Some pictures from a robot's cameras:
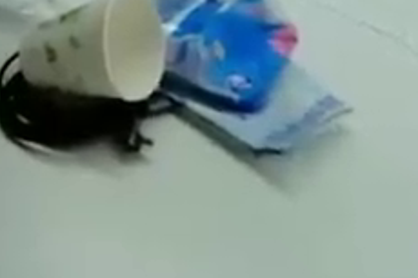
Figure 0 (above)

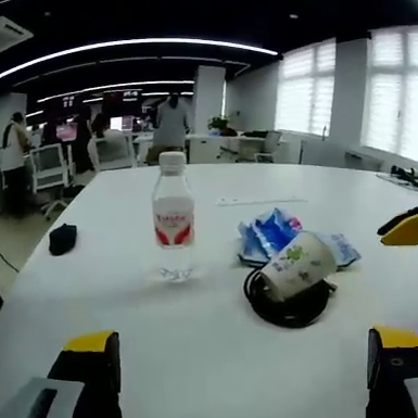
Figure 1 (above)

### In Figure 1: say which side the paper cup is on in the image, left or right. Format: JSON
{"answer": "right"}

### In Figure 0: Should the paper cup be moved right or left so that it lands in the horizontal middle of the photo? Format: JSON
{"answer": "right"}

